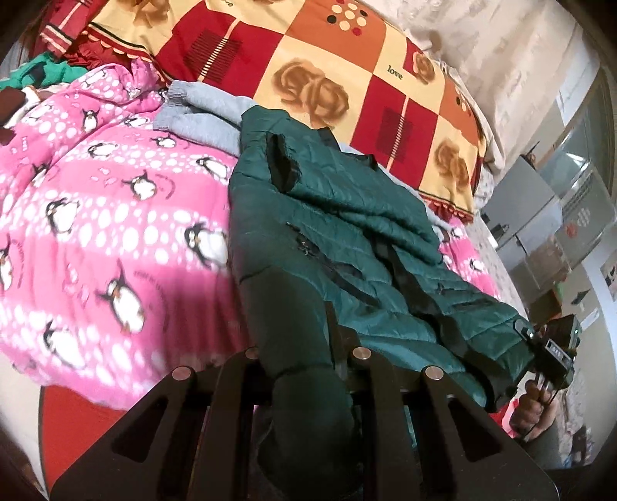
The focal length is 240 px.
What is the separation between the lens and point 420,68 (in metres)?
0.525

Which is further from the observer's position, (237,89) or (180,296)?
(237,89)

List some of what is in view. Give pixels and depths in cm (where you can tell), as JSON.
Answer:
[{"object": "pink penguin blanket", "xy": [96, 231]}, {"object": "grey garment", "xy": [201, 112], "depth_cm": 39.2}, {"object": "dark green quilted jacket", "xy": [347, 239]}]

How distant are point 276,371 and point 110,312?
17.9 cm

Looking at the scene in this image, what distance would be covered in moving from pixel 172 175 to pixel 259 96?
34.2cm

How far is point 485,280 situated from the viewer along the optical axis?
54.4 centimetres

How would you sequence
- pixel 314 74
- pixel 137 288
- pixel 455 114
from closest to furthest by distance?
pixel 137 288
pixel 314 74
pixel 455 114

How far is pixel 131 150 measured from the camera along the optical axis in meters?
0.264

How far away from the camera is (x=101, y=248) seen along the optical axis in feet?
0.544

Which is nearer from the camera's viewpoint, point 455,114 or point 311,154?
point 311,154

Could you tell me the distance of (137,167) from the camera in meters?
0.248

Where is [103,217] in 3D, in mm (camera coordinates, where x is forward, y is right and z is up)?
(180, -212, 37)

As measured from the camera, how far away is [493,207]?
98.9 cm

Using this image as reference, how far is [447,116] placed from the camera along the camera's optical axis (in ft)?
1.997

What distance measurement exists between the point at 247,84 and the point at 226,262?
0.462m

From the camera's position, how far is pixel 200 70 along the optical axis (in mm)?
380

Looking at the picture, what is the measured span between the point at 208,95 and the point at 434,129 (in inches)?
26.26

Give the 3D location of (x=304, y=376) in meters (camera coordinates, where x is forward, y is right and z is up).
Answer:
(0.067, -0.001, -0.038)
